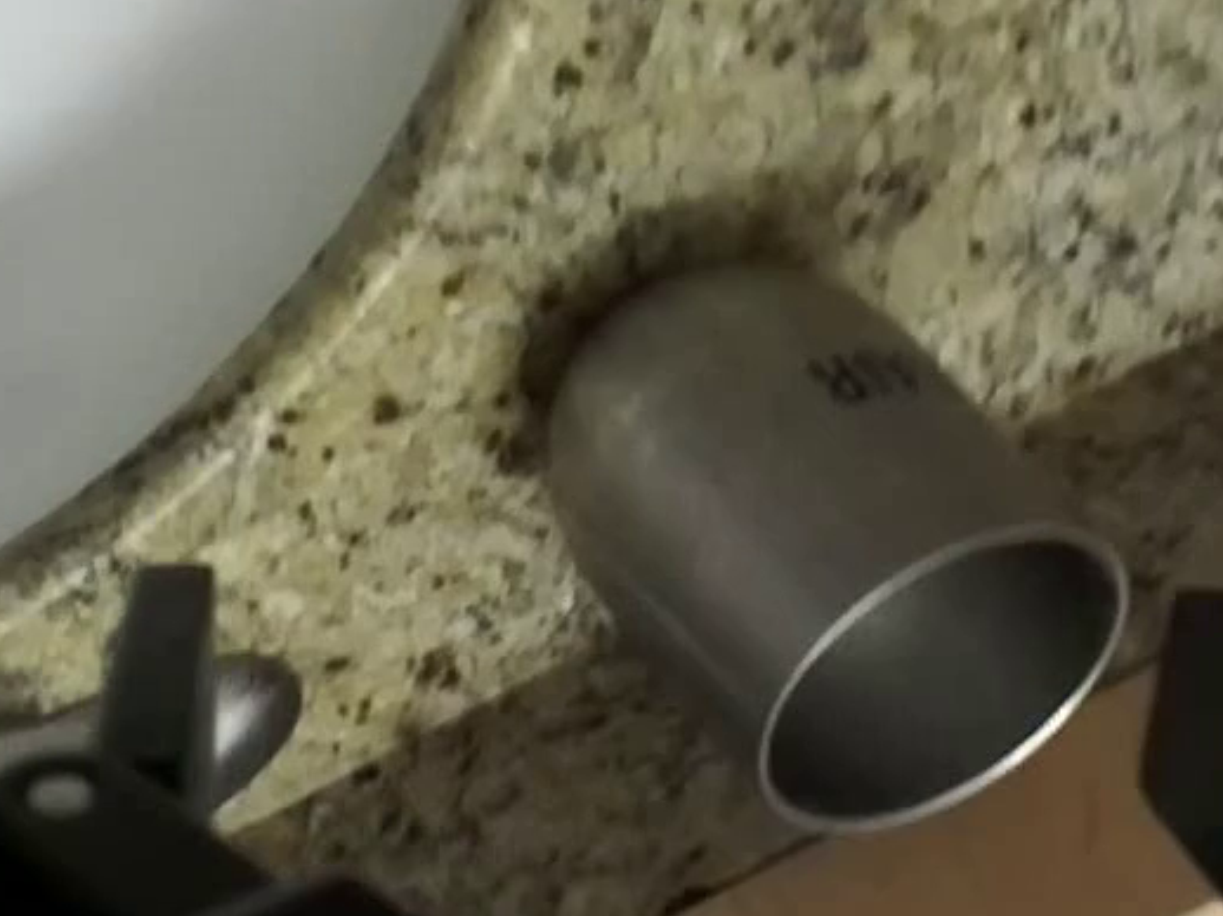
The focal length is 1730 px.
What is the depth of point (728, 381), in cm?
34.0
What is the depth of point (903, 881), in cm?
38.5
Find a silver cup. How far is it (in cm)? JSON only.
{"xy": [848, 567], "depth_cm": 30.5}
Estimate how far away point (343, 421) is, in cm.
38.0
